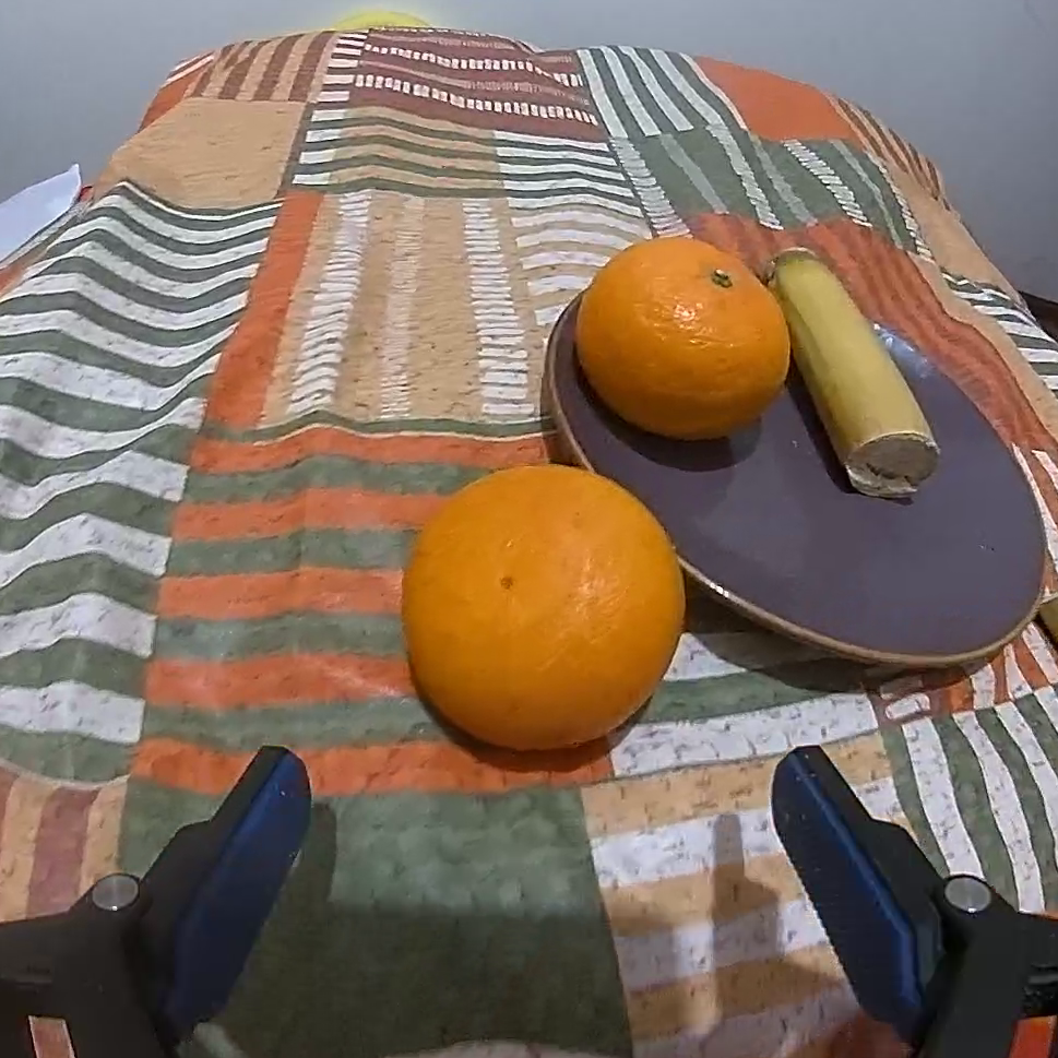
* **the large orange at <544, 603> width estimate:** 2.4 inches
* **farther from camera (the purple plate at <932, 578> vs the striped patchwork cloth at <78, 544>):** the purple plate
